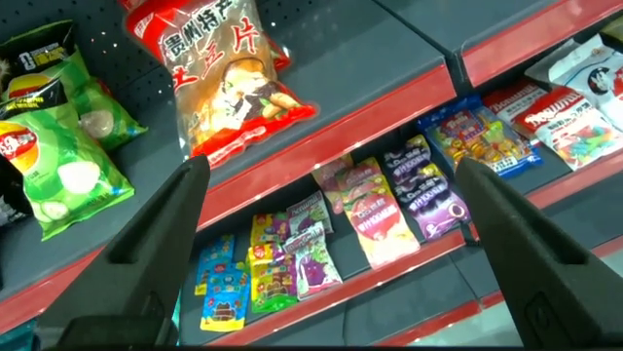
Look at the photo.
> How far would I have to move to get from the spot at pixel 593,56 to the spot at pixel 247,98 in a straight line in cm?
78.3 centimetres
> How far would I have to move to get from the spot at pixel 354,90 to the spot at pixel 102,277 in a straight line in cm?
34.8 centimetres
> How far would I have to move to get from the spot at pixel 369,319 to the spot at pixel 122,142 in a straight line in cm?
83.1 centimetres
